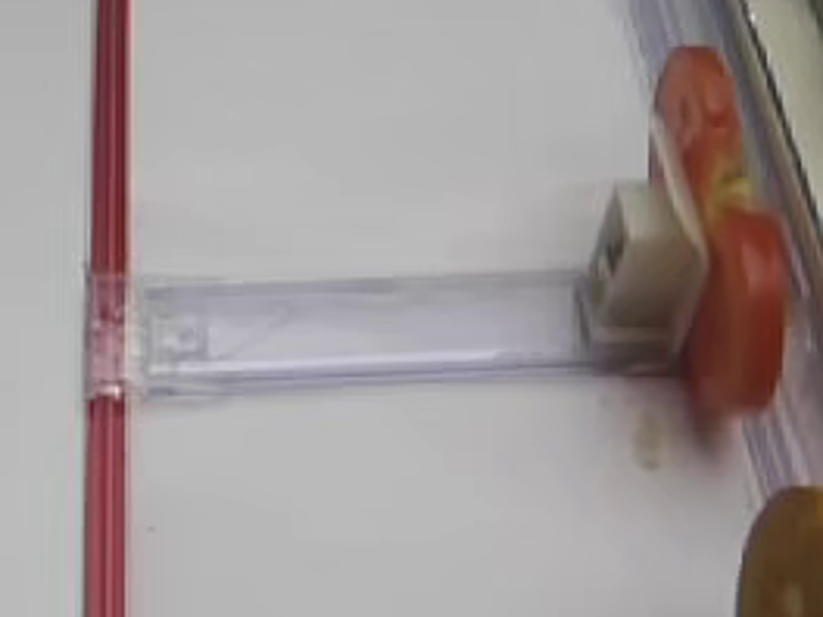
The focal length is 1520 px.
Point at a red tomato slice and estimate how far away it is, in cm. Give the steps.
Position in the image: (743, 306)
Edge pixels: (729, 411), (745, 209)
Size in the image = sqrt((745 - 729)^2 + (411 - 209)^2) = 203 px
Actual size ≈ 4.6 cm
Depth = focal length * actual size / size in the image = 1520 * 4.6 / 203 = 34.4 cm
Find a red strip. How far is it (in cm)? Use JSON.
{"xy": [107, 478], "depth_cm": 38.7}
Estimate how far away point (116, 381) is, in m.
0.404
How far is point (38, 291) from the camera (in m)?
0.422
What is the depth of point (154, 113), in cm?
45.7
